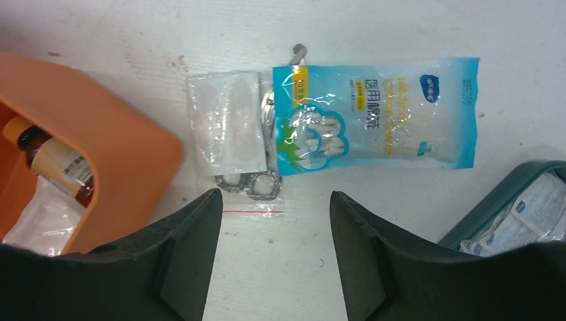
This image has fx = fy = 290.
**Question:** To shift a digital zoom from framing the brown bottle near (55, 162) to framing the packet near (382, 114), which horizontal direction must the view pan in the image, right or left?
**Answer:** Right

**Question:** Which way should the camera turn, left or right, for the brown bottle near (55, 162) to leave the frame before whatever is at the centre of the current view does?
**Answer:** Right

